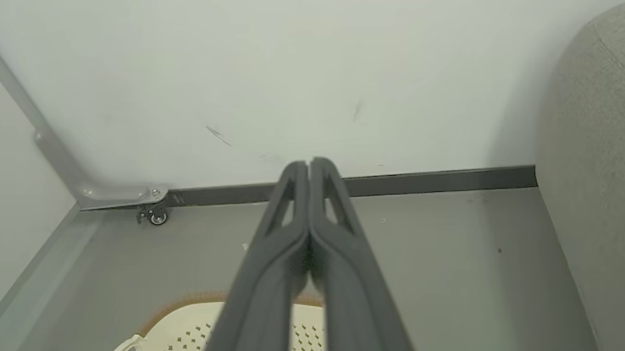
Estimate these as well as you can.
### Nearer to camera: point column 493, row 76, or point column 258, row 142? Answer in a sentence.
Point column 493, row 76 is nearer the lens.

### Nearer to camera: point column 570, row 57, or point column 622, row 215? Answer in a sentence.
Point column 622, row 215 is nearer the lens.

### depth from camera for point column 113, row 238
Measure in cm. Answer in a sentence.
Point column 113, row 238 sits about 86.2 cm away.

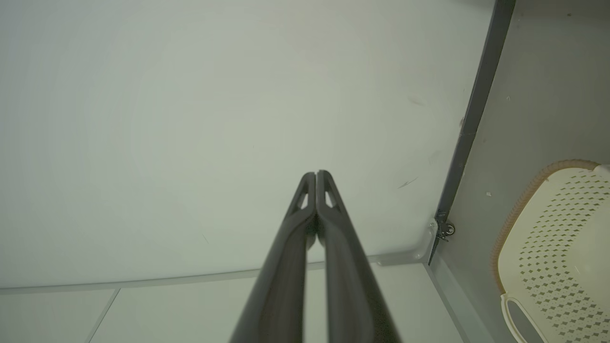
### Nearer to camera: point column 566, row 197, or point column 85, row 195? Answer in a sentence.
Point column 566, row 197 is nearer the lens.

### Nearer to camera: point column 302, row 53, or point column 389, row 159? Answer in a sentence.
Point column 302, row 53 is nearer the lens.

### depth from camera for point column 464, row 61
Measure in cm. Answer in a sentence.
Point column 464, row 61 sits about 51.7 cm away.

